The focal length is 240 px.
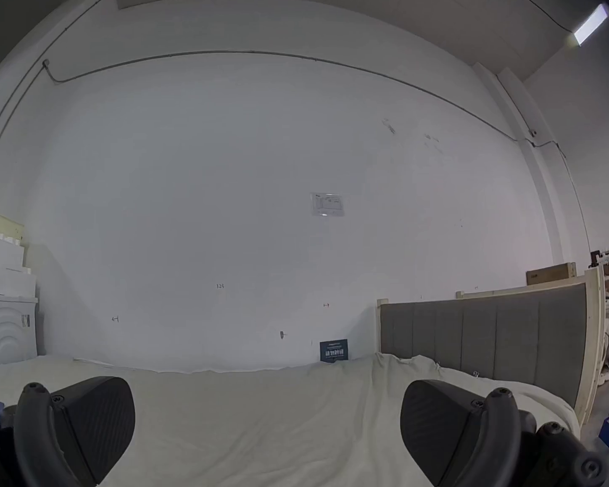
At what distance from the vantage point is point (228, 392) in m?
0.736

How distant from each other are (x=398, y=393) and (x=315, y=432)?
33.8cm

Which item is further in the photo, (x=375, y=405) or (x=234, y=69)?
(x=234, y=69)

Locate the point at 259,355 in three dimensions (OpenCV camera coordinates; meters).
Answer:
(-0.234, 0.615, 1.199)

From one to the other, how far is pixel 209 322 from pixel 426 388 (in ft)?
4.237

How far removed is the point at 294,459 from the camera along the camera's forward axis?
14.17 inches

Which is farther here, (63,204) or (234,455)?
(63,204)

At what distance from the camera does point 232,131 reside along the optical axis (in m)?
1.526

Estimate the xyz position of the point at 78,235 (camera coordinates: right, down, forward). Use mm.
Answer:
(-1434, -90, 1062)

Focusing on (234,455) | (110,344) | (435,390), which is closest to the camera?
(435,390)

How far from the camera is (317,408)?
61.2 cm

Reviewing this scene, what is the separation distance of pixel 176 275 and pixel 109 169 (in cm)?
94.5

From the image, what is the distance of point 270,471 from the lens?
31.5 centimetres

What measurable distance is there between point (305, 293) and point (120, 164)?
1517 millimetres

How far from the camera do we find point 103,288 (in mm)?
1043

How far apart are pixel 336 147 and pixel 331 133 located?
0.136 m

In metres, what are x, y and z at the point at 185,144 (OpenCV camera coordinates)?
(-0.783, -0.697, 1.412)

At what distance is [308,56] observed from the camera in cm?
198.5

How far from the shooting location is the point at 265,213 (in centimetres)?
142.6

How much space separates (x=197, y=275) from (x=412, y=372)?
3.836 ft

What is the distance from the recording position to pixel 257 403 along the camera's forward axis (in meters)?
0.655

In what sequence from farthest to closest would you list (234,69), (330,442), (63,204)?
(234,69) > (63,204) > (330,442)

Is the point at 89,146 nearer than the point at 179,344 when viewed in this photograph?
No
